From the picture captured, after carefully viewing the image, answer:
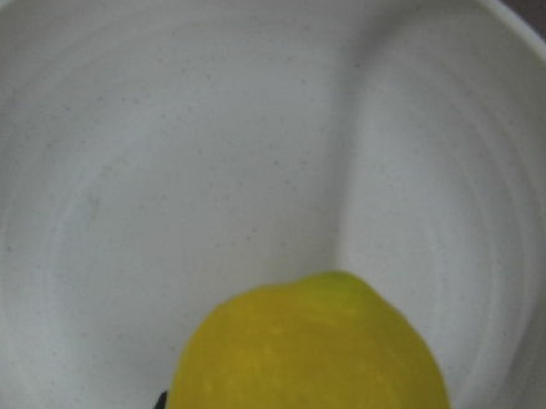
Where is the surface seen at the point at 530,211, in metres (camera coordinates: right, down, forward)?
(0.070, 0.002, 0.160)

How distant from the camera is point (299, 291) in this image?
0.14 metres

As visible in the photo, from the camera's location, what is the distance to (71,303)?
6.69 inches

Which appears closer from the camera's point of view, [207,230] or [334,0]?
[334,0]

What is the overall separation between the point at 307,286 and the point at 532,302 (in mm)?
74

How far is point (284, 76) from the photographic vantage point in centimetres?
15.4

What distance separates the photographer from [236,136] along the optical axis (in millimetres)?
159

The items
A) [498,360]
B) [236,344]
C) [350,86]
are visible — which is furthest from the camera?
[498,360]

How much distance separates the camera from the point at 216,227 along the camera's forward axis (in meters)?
0.17

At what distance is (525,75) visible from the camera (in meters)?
0.14

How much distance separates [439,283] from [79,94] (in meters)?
0.11

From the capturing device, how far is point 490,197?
0.532 feet

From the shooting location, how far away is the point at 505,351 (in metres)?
0.17

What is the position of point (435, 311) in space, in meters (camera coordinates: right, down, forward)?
(0.048, 0.032, 0.174)

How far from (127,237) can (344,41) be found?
3.17 inches

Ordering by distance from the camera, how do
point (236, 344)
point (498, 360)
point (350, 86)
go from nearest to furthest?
point (236, 344)
point (350, 86)
point (498, 360)

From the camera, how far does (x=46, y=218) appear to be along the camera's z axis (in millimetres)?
163

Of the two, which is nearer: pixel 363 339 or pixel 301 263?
pixel 363 339

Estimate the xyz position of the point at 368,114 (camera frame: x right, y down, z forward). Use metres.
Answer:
(0.026, -0.024, 0.157)

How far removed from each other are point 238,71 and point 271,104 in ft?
0.04

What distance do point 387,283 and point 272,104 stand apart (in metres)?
0.06

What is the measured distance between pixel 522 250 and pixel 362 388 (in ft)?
0.23
